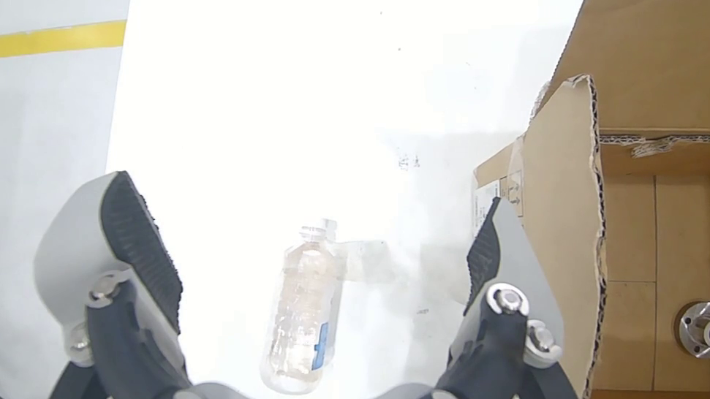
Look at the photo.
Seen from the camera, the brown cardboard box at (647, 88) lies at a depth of 0.191m.
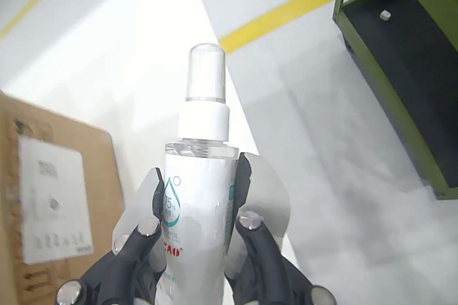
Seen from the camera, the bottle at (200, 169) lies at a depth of 0.101m.
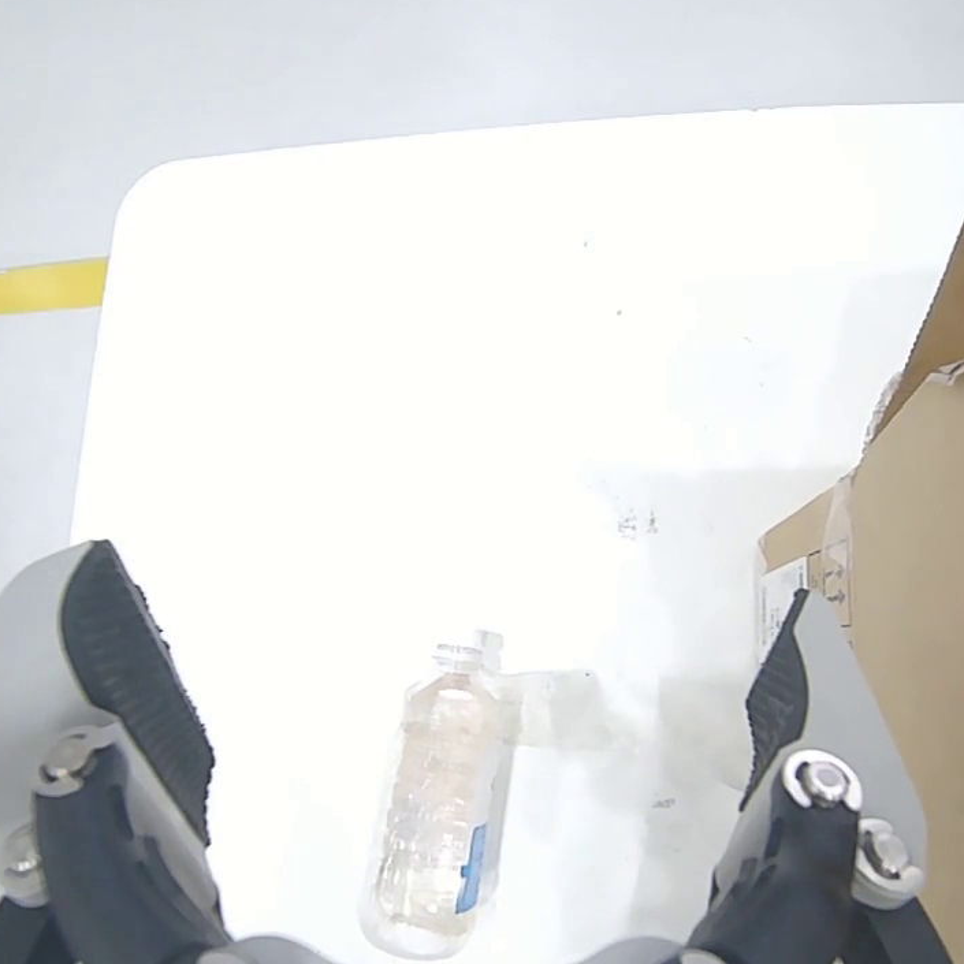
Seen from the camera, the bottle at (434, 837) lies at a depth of 0.408m.
